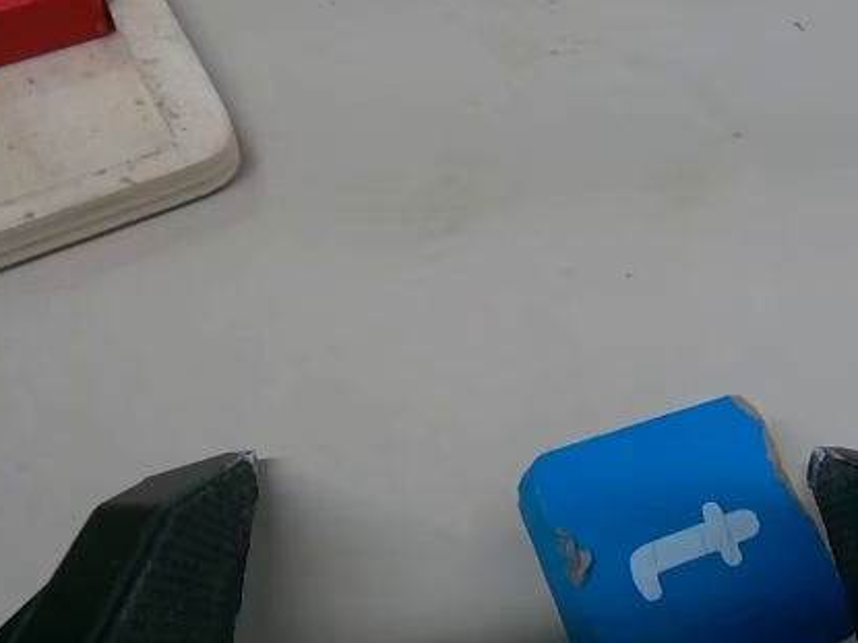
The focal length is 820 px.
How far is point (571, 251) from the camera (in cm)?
12.0
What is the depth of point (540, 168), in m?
0.127
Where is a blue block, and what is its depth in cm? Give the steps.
Position in the image: (685, 561)
Opposite edges: (558, 605), (803, 510)
Span in pixels = √((803 − 558)² + (605 − 510)²) = 263 px
Actual span ≈ 3.1 cm
Distance from the camera = focal length × actual span / span in pixels = 820 × 3.1 / 263 = 9.7 cm
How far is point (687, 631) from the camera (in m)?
0.087
